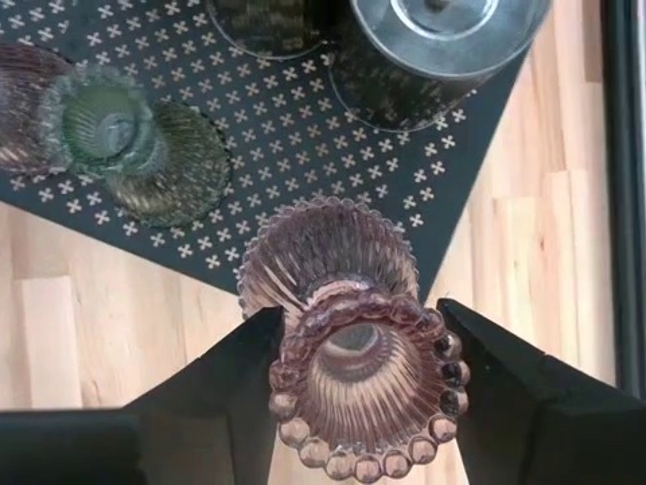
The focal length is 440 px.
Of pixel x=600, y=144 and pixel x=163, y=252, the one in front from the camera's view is pixel x=163, y=252.
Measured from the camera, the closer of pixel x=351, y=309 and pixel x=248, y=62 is pixel x=351, y=309.
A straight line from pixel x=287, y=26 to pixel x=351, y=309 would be 17.0 centimeters long.
